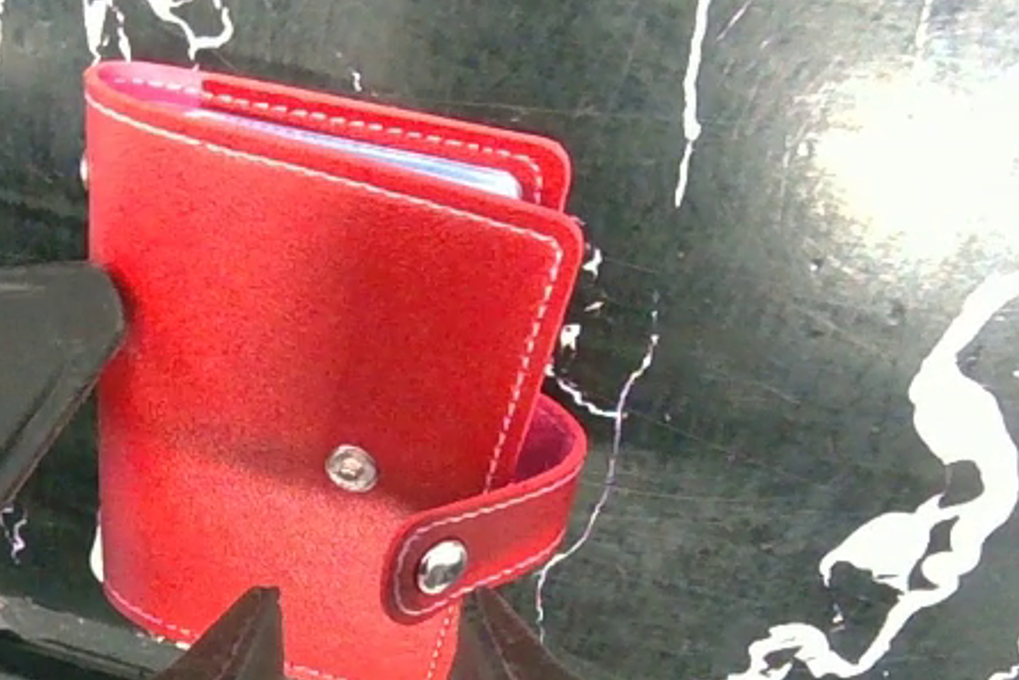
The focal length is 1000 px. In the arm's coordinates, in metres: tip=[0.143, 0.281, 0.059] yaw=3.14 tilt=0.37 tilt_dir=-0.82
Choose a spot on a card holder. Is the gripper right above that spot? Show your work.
Card holder: pixel (340, 447)
Spot straight below the gripper: (378, 579)
Offset right in the picture ≈ -0.011 m
Offset up in the picture ≈ 0.012 m
Picture right, in the arm's axes = (cos(yaw), sin(yaw)) = (cos(3.14), sin(3.14)) = (-1.000, 0.002)
Picture up, in the arm's axes = (-sin(yaw), cos(yaw)) = (-0.002, -1.000)
Move = offset right × picture right + offset up × picture up = -0.011 × (-1.000, 0.002) + 0.012 × (-0.002, -1.000) = (0.011, -0.012) m
Target = tip + move = (0.143, 0.281) + (0.011, -0.012) = (0.154, 0.269) m
Distance to move = √(0.011² + (-0.012)²) = 0.016 m
Lined up (within 0.02 m)? 0.016 < 0.02, so yes
